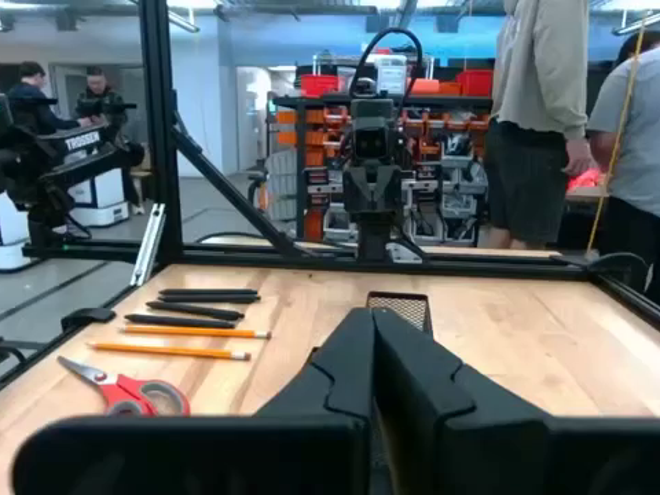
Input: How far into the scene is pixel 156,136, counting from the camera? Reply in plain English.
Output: 0.71 metres from the camera.
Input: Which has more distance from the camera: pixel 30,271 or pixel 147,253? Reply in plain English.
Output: pixel 30,271
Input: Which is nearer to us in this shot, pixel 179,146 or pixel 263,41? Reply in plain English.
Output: Closer: pixel 179,146
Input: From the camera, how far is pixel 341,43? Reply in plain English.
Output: Close to 4.52 metres.
